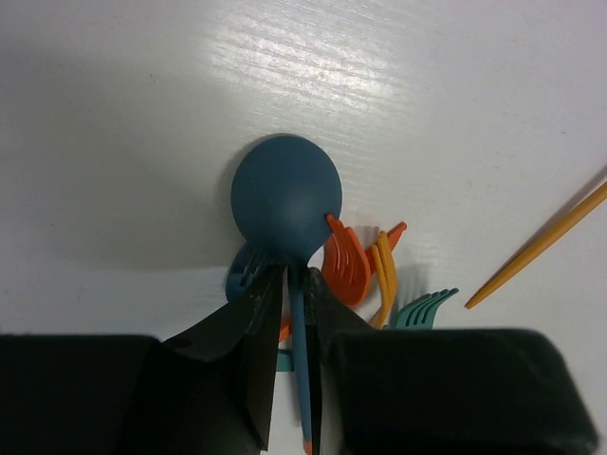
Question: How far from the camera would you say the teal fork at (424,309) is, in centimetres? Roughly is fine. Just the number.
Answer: 19

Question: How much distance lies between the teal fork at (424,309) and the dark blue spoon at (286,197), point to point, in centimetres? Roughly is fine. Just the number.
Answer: 10

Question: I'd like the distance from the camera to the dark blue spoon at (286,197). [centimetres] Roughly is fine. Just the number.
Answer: 13

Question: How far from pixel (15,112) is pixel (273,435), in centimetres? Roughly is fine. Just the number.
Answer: 20

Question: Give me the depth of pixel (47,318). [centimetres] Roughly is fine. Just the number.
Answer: 14

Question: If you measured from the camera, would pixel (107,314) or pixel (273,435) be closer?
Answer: pixel (107,314)

